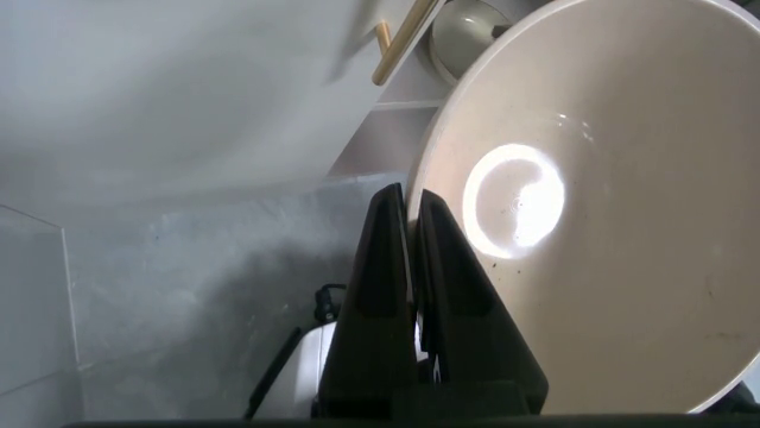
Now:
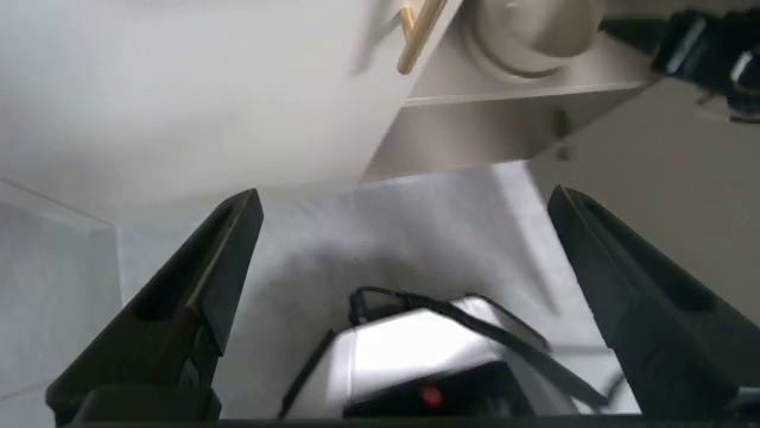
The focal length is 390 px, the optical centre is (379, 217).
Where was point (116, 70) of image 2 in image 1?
[91, 73]
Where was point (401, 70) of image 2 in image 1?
[376, 81]
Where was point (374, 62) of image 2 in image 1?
[348, 71]
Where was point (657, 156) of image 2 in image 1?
hidden
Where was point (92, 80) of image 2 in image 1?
[62, 81]
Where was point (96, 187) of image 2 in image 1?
[49, 188]
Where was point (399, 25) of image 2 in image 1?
[375, 39]
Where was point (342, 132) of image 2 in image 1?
[311, 135]
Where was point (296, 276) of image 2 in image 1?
[258, 276]
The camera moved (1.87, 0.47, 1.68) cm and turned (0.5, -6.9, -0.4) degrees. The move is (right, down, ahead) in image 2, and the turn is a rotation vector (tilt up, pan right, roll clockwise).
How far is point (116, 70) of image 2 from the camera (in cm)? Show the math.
Match in image 1: (91, 73)
Lens distortion: small
Corrected for the turn = (91, 73) rotated by (-0.5, 6.9, 0.4) degrees = (160, 86)
Parallax in x = 160 - 116 = 44 px
Pixels from centre = 160 - 379 = -219 px
Depth = (focal length * move right - pixels from centre * move ahead) / parallax = (390 * 1.87 - (-219) * 1.68) / 44 = (729.3 - (-367.92)) / 44 = 1097.22 / 44 = 24.9 cm
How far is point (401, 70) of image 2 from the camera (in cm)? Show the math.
Match in image 1: (376, 81)
Lens distortion: small
Corrected for the turn = (376, 81) rotated by (-0.5, 6.9, 0.4) degrees = (424, 84)
Parallax in x = 424 - 401 = 23 px
Pixels from centre = 424 - 379 = 45 px
Depth = (focal length * move right - pixels from centre * move ahead) / parallax = (390 * 1.87 - 45 * 1.68) / 23 = (729.3 - 75.6) / 23 = 653.7 / 23 = 28.4 cm
